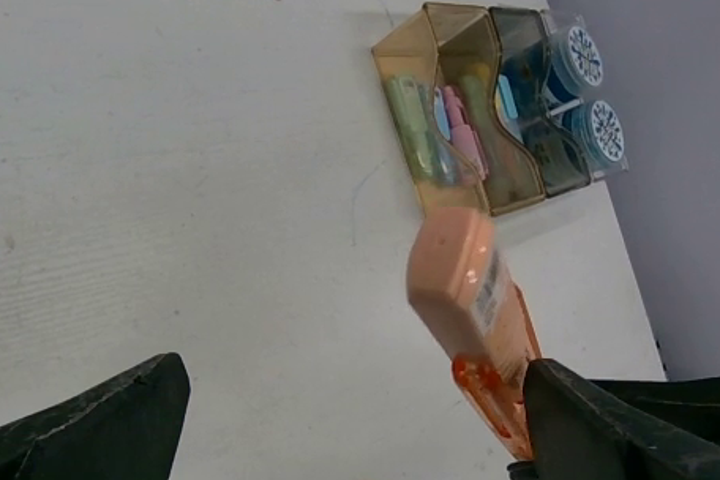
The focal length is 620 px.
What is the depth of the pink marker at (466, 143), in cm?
52.2
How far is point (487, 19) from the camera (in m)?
0.487
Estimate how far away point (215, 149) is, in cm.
38.0
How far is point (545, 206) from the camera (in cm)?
61.5
